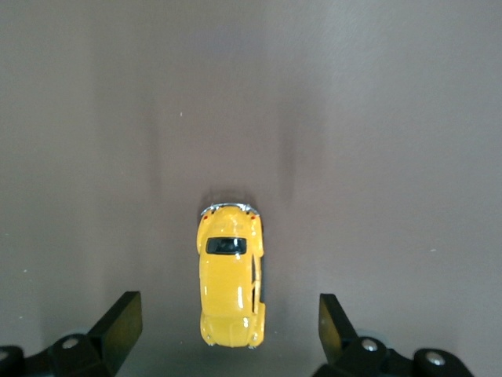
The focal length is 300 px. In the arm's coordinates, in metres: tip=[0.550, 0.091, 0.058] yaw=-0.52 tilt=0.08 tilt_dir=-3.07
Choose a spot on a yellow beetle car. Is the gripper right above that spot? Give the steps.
Yellow beetle car: pixel (231, 274)
Where the gripper would land: (238, 275)
Offset right in the picture ≈ -0.004 m
Offset up in the picture ≈ 0.001 m
Picture right, in the arm's axes = (cos(yaw), sin(yaw)) = (cos(-0.52), sin(-0.52)) = (0.868, -0.497)
Picture up, in the arm's axes = (-sin(yaw), cos(yaw)) = (0.497, 0.868)
Move = offset right * picture right + offset up * picture up = -0.004 * (0.868, -0.497) + 0.001 * (0.497, 0.868) = (-0.003, 0.003) m
Target = tip + move = (0.550, 0.091) + (-0.003, 0.003) = (0.547, 0.094) m
Length of the move = sqrt((-0.003)^2 + 0.003^2) = 0.004 m
Lined up (within 0.02 m)? 0.004 < 0.02, so yes
